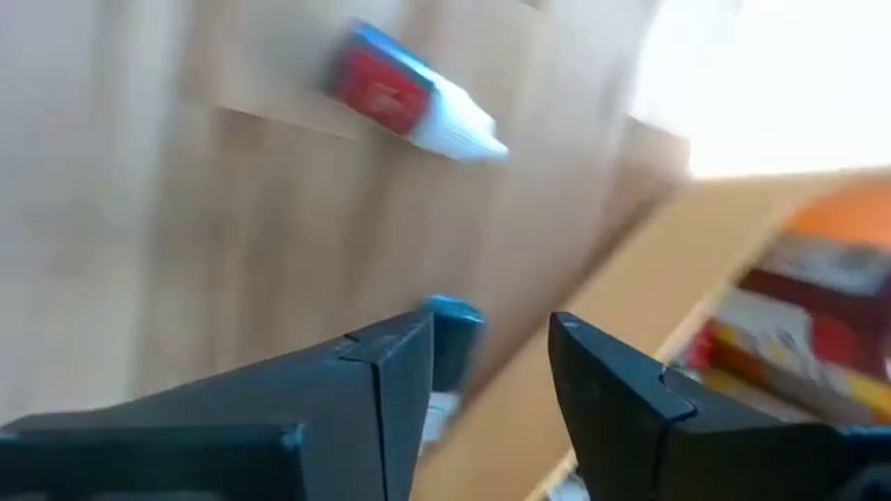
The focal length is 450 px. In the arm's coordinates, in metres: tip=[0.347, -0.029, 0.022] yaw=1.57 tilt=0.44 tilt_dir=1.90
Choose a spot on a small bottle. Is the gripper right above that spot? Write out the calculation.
Small bottle: at (384, 82)
Where the gripper would land: (446, 292)
Offset right in the picture ≈ -0.023 m
Offset up in the picture ≈ 0.057 m
Picture right, in the arm's axes = (cos(yaw), sin(yaw)) = (cos(1.57), sin(1.57)) = (0.001, 1.000)
Picture up, in the arm's axes = (-sin(yaw), cos(yaw)) = (-1.000, 0.001)
Move = offset right * picture right + offset up * picture up = -0.023 * (0.001, 1.000) + 0.057 * (-1.000, 0.001) = (-0.057, -0.023) m
Target = tip + move = (0.347, -0.029) + (-0.057, -0.023) = (0.290, -0.052) m
Distance to move = sqrt((-0.057)^2 + (-0.023)^2) = 0.061 m
Lined up (within 0.02 m)? 0.061 >= 0.02, so no
